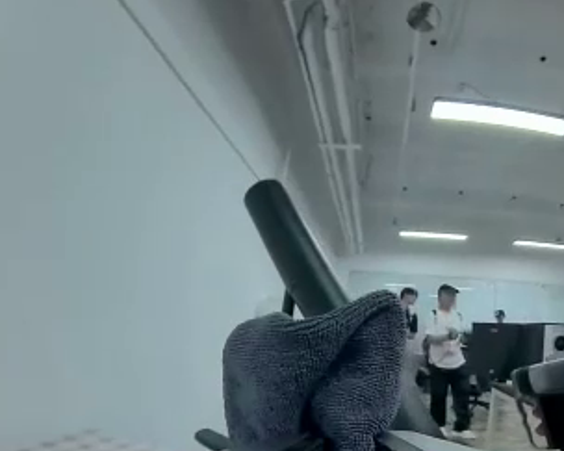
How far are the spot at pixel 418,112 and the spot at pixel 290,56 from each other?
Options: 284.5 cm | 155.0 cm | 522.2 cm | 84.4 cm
155.0 cm
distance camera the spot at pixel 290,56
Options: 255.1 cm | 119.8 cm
255.1 cm
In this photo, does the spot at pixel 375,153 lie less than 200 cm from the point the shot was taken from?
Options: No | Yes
No
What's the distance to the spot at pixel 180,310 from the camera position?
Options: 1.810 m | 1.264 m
1.264 m
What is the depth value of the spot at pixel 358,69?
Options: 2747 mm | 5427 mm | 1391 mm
2747 mm
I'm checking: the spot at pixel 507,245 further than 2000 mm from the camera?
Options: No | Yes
Yes
